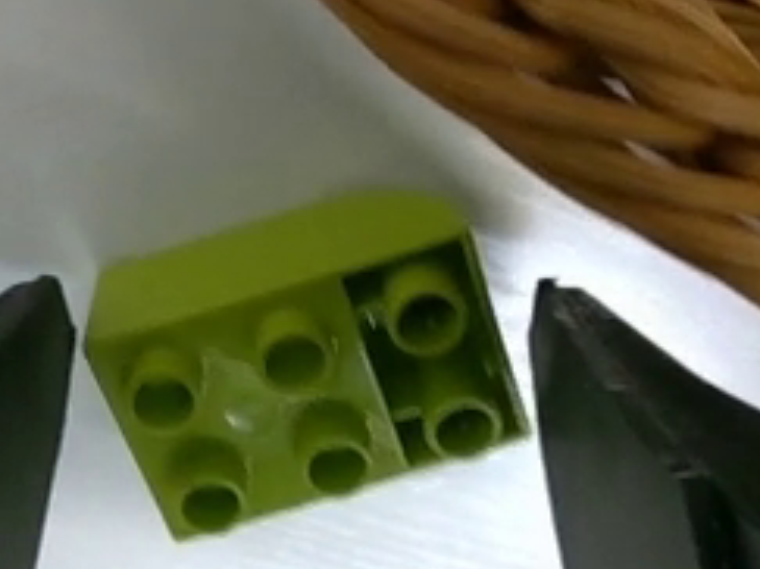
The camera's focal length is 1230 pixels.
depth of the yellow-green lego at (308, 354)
14.6 cm
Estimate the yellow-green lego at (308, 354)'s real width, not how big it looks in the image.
4.6 cm
